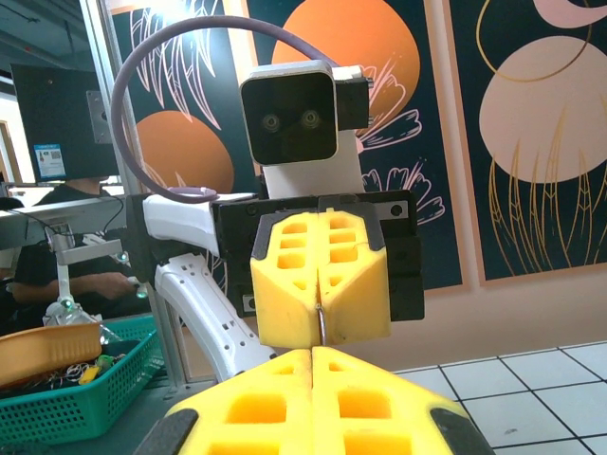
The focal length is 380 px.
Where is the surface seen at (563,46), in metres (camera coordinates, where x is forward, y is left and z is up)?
(0.642, -0.451, 0.319)

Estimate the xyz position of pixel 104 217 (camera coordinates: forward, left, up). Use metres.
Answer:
(0.820, 0.437, 0.031)

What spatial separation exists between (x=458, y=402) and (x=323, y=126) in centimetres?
51.4

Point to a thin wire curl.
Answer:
(322, 320)

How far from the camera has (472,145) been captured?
0.675 metres

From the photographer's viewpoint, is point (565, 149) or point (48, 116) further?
point (48, 116)

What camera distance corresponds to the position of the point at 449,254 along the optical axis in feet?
2.300

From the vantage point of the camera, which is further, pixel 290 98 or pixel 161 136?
pixel 161 136

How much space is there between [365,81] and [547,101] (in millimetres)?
651

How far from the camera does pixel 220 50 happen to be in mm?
683

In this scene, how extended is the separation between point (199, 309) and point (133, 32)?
558mm

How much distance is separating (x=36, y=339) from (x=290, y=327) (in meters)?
0.634

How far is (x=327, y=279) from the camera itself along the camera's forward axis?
125 millimetres

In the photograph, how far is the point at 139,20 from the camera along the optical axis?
686 mm

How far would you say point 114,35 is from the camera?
0.688 meters

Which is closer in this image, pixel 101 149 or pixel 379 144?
pixel 379 144

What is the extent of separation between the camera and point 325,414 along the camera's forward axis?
62 mm

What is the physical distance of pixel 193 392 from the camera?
70.0cm
